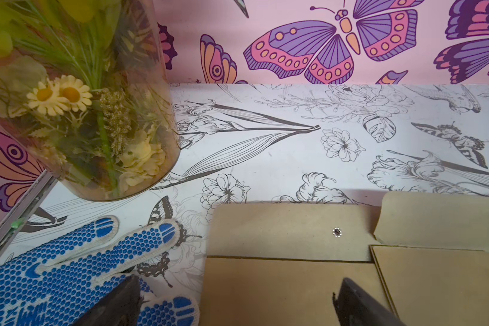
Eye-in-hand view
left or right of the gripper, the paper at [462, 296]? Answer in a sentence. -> To grasp the paper at [462, 296], the jaws have to slide right.
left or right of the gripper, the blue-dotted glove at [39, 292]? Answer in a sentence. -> To grasp the blue-dotted glove at [39, 292], the jaws have to slide left.
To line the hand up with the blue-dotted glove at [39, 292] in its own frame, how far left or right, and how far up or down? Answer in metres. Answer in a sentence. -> In the gripper frame, pointing the fingers straight at the blue-dotted glove at [39, 292] calls for a shift of 0.160 m to the left and 0.063 m down.
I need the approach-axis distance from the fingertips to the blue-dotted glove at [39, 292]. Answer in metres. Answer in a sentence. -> The remaining forward travel before the fingers are even with the blue-dotted glove at [39, 292] is 0.041 m.
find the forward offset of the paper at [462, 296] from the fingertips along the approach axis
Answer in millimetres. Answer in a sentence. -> Only counting the approach direction, the paper at [462, 296] is forward of the fingertip plane by 36 mm.
